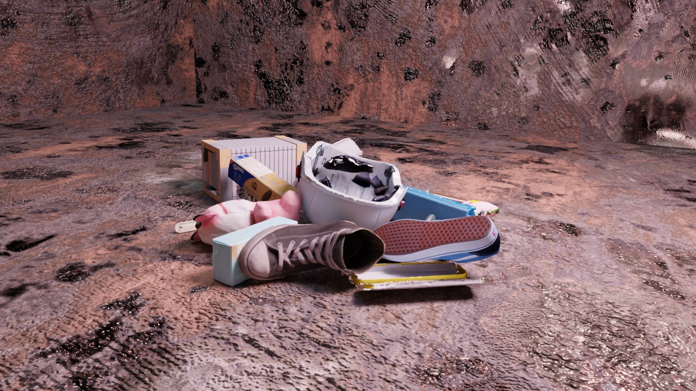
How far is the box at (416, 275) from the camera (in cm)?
85.5
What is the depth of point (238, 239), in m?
0.871
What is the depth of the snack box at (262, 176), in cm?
116.4
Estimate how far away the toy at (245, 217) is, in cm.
100.0
